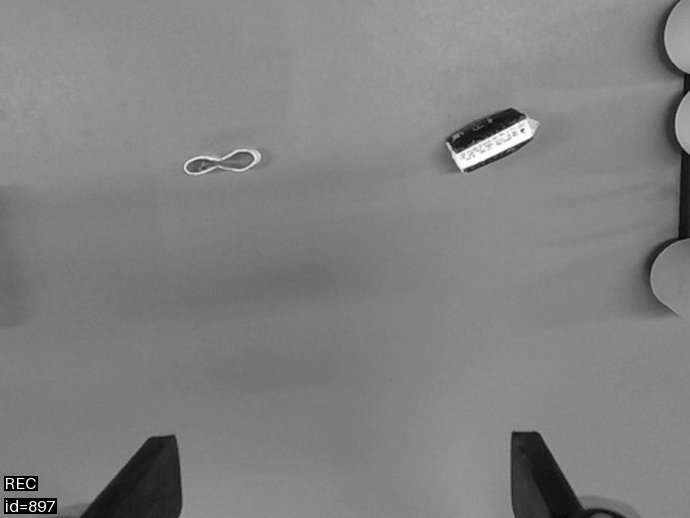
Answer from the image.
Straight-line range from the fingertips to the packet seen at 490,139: 40 centimeters.
